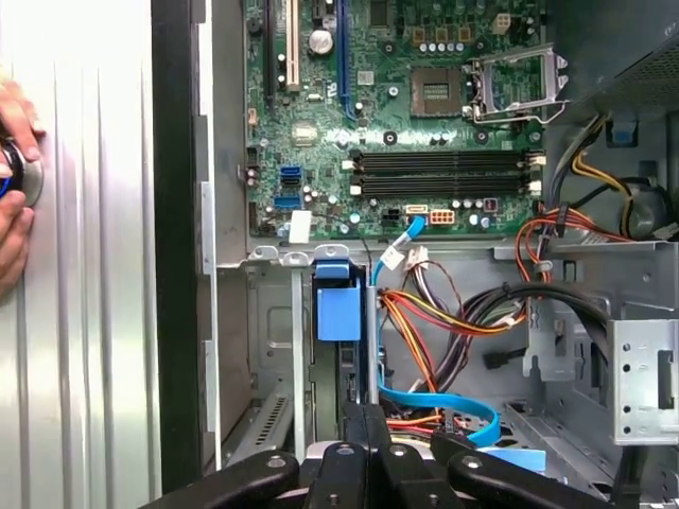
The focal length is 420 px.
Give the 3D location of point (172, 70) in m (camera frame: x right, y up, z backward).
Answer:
(-0.078, 0.088, -0.194)

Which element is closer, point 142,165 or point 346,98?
point 346,98

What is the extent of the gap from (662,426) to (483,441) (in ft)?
0.321

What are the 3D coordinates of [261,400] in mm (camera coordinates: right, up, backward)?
(-68, -122, -363)

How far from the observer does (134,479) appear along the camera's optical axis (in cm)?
37.6

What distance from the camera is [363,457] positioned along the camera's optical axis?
11.0cm

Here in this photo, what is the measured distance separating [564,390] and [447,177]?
0.188 m

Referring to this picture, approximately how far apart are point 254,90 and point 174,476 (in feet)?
0.940

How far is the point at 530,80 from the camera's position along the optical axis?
340mm

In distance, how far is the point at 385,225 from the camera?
34.6cm

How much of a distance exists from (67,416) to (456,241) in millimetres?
381

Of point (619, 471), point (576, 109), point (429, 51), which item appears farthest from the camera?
point (429, 51)

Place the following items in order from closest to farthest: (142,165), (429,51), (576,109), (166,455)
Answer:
(166,455), (576,109), (429,51), (142,165)

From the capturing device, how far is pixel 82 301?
1.231 ft

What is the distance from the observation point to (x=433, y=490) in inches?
3.55

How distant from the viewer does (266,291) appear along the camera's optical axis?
365 mm

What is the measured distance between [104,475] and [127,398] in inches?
2.93

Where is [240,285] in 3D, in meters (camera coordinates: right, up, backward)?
(-0.080, -0.021, -0.340)

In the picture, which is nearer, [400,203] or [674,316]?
[674,316]

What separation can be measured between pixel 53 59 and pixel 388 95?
302 millimetres

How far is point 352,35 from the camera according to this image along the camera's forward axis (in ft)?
1.134

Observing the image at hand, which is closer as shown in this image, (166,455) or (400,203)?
(166,455)

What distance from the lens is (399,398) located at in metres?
0.257
